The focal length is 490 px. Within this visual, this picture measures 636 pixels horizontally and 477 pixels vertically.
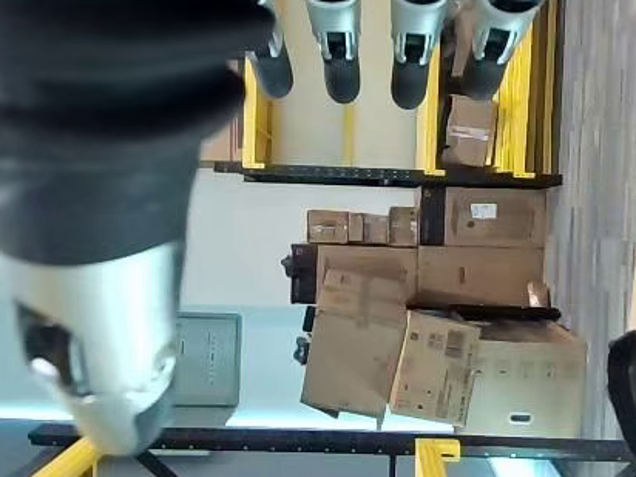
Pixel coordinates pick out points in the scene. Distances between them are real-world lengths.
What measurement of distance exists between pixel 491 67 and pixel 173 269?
0.135 meters

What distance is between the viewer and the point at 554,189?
1945 millimetres

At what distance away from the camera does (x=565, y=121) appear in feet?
6.044

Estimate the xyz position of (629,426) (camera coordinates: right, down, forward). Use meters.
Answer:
(0.298, 0.180, 0.462)

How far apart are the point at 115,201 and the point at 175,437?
1.056 metres

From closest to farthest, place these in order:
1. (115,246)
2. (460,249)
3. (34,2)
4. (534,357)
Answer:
(34,2), (115,246), (534,357), (460,249)

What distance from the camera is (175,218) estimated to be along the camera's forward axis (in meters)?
0.083

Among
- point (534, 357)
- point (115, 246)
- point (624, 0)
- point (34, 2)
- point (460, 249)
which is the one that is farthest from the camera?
point (460, 249)

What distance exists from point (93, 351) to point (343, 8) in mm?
100

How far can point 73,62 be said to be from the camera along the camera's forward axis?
0.192ft

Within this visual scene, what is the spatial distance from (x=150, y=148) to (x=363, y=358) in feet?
5.504

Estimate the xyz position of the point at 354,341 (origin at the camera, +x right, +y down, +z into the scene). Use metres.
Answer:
(0.127, 0.355, 1.700)

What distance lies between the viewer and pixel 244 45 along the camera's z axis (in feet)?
0.235

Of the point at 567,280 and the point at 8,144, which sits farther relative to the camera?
the point at 567,280

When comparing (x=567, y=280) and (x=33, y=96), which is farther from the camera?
(x=567, y=280)

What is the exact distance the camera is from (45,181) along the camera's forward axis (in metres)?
0.068

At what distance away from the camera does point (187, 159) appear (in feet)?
0.251

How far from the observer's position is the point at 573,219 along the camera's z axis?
177.0cm

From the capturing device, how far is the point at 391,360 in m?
1.668

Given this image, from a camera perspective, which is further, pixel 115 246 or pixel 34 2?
pixel 115 246

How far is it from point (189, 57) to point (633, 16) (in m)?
1.728

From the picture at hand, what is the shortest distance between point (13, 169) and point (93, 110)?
1.4 centimetres

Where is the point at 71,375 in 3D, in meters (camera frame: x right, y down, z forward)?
(-0.043, 0.024, 0.091)
